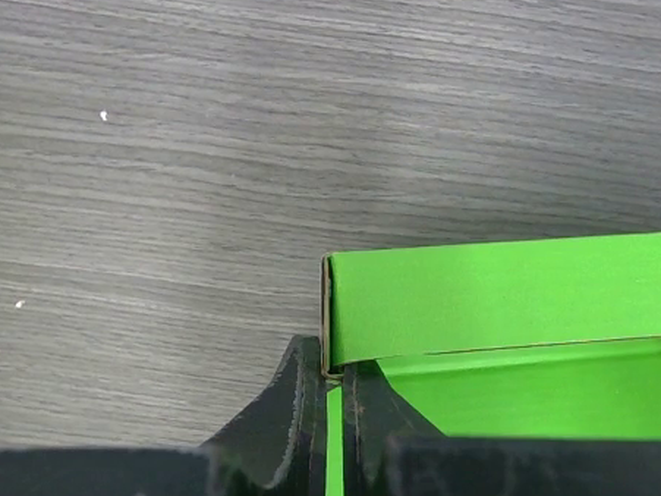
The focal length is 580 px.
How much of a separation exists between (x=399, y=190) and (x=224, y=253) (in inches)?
2.55

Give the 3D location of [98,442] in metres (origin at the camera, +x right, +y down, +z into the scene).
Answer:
(-0.084, 0.070, 0.205)

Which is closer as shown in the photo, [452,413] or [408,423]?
[408,423]

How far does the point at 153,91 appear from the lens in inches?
7.97

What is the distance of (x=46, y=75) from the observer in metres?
0.203

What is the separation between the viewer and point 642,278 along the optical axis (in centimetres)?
11.6

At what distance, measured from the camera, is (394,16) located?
0.202 meters

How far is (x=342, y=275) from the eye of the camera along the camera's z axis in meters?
0.117

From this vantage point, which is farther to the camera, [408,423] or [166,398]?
[166,398]

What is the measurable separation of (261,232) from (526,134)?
99 mm

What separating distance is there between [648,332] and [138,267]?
6.30 inches

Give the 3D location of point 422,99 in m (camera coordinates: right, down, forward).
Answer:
(0.032, -0.051, 0.202)

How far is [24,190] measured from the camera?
203mm

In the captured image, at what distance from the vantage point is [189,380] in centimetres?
20.4

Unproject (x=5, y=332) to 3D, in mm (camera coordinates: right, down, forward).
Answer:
(-115, 30, 204)

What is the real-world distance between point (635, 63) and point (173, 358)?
19.2cm

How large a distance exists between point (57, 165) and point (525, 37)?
0.168 metres

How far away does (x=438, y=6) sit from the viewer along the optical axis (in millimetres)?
201

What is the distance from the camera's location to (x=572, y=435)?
185 mm

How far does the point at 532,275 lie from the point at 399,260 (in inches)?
1.08

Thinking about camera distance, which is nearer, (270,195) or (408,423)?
(408,423)
